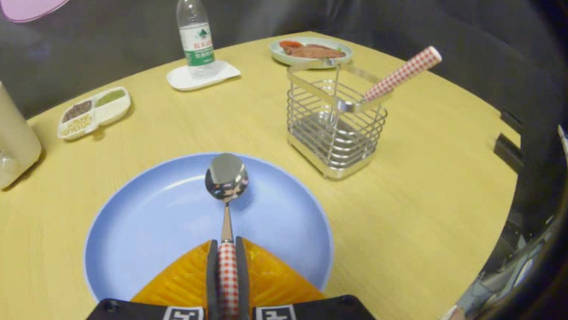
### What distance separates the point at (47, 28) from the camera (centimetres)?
27.4 cm

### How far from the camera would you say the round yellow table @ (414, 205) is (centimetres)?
22.0 cm

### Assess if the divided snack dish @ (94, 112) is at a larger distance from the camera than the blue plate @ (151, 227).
yes

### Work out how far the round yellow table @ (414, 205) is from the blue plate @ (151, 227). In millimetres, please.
258 mm

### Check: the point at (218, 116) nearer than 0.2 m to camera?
no

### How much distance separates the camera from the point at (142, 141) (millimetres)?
285 mm

